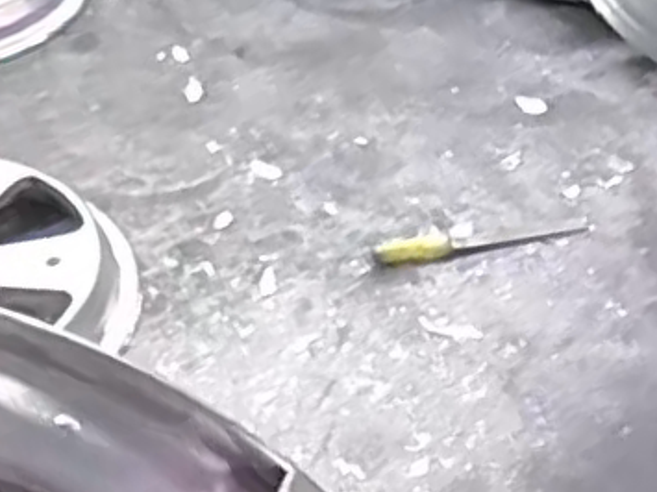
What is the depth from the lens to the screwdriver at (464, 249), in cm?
58.3
